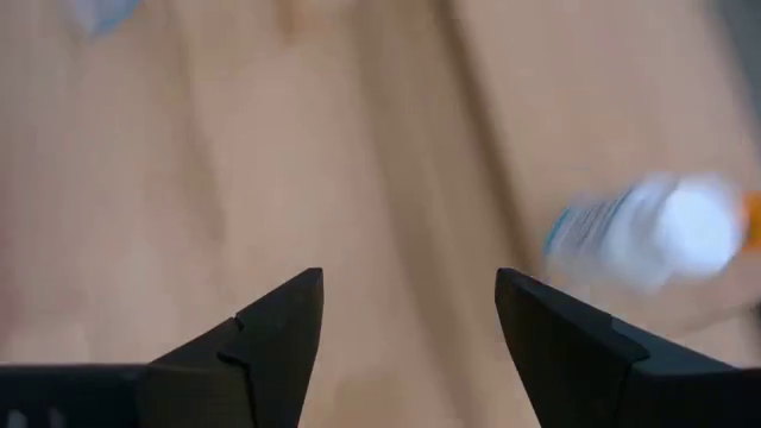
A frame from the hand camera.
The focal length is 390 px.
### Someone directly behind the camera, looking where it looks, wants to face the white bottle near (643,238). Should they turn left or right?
Right

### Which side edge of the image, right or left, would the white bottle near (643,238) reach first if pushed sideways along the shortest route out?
Right

